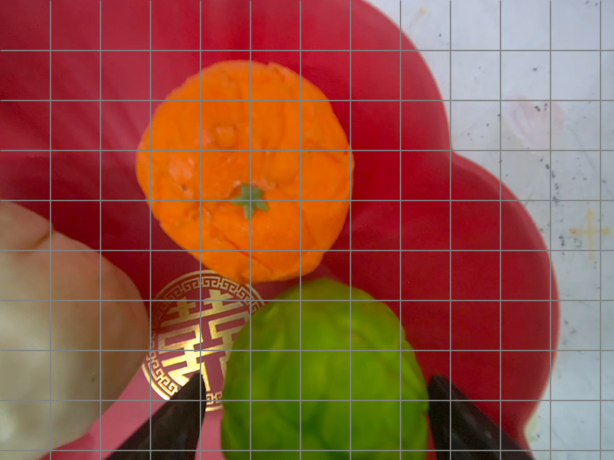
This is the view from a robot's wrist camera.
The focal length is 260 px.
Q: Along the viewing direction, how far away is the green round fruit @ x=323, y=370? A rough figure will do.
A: 0.07 m
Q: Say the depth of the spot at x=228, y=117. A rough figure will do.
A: 0.07 m
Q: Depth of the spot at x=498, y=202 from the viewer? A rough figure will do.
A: 0.08 m
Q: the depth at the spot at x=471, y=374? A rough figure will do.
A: 0.09 m
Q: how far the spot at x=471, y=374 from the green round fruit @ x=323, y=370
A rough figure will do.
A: 0.06 m
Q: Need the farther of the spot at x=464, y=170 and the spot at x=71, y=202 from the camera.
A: the spot at x=71, y=202
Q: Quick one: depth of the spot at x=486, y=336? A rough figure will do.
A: 0.09 m
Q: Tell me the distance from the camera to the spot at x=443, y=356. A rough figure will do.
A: 0.10 m
